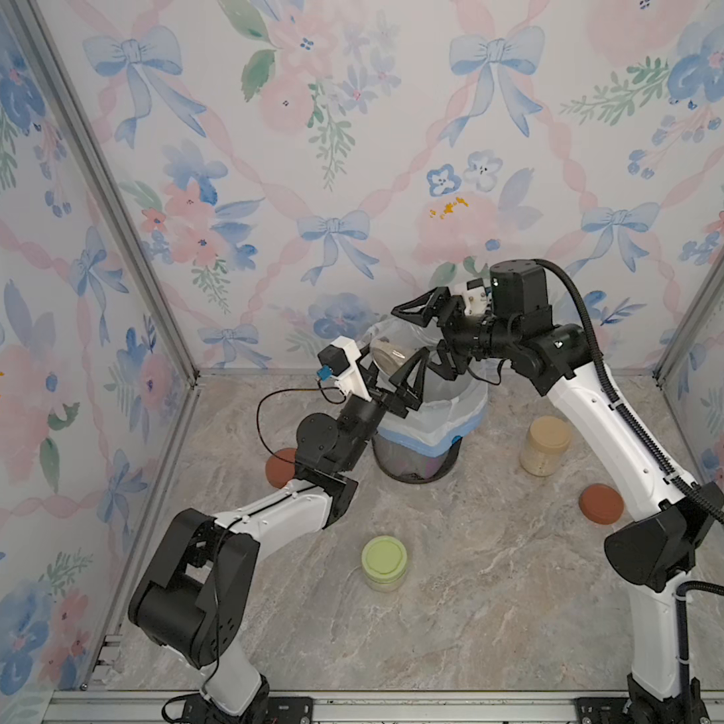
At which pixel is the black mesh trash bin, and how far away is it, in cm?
(404, 464), 98.0 cm
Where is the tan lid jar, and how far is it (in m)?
(544, 446), 0.960 m
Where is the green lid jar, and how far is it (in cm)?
(384, 560), 85.8 cm
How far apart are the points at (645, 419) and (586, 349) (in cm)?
66.2
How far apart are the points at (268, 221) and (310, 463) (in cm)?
58.1
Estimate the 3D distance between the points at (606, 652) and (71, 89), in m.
1.255
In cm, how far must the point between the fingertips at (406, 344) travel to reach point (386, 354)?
4.8
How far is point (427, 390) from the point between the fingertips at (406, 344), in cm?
8.1
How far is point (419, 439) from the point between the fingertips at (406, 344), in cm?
18.1
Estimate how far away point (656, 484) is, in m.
0.523
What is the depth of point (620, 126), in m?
0.841
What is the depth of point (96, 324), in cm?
90.0
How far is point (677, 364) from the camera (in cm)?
121.0
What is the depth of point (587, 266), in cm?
104.8
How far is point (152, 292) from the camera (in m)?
1.050
